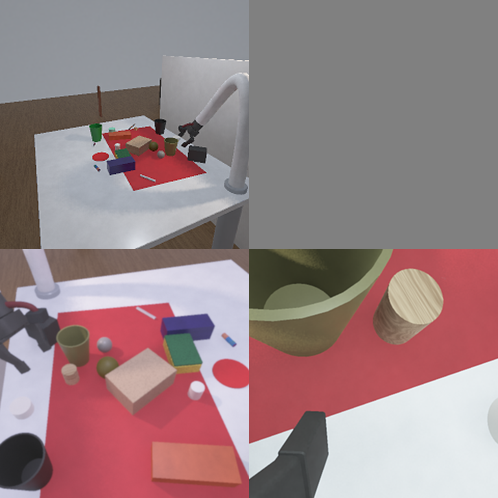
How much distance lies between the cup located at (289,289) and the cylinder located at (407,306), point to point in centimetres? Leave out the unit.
8.4
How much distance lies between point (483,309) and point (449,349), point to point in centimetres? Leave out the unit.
5.8
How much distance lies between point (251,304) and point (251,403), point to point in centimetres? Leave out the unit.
6.1
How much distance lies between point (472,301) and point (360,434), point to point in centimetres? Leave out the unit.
15.5
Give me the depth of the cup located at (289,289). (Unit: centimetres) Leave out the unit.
13.1
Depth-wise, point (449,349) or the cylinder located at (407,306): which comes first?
cylinder located at (407,306)
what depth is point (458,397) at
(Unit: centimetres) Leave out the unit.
15.5
